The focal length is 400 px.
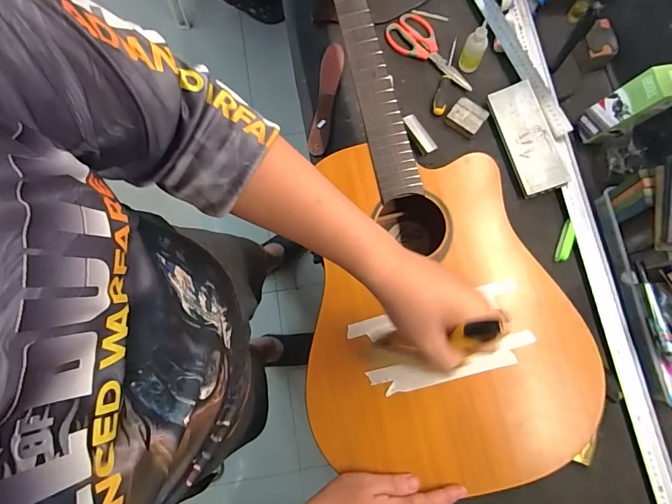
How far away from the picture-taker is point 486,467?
0.494 m

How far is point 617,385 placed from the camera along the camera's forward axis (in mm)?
611

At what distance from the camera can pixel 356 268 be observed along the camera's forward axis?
1.244 feet

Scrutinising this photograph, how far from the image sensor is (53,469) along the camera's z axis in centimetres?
21.1

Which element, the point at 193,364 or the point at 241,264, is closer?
the point at 193,364

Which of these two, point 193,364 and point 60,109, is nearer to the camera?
point 60,109

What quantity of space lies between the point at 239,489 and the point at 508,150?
1287mm

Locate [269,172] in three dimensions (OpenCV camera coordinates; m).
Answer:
(-0.058, -0.070, 0.358)

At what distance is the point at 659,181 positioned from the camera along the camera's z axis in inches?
22.01

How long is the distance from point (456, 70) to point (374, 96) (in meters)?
0.242

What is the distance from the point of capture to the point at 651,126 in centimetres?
65.2

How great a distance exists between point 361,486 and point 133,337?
34.2cm

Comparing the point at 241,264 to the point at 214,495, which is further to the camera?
the point at 214,495

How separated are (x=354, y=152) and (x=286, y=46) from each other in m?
1.348

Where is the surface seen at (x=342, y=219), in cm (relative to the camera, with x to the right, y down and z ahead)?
(0.7, -3.1, 37.8)

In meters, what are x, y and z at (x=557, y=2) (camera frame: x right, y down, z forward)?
(0.434, -0.488, 0.783)

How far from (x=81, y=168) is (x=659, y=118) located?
2.627 ft

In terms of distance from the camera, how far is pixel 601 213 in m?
0.686

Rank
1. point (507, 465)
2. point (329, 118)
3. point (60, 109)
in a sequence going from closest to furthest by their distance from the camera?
1. point (60, 109)
2. point (507, 465)
3. point (329, 118)

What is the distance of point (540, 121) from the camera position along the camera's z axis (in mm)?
694

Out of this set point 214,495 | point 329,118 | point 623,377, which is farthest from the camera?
point 214,495

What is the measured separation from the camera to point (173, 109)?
31.6cm

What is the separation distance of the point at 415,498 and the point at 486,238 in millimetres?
349
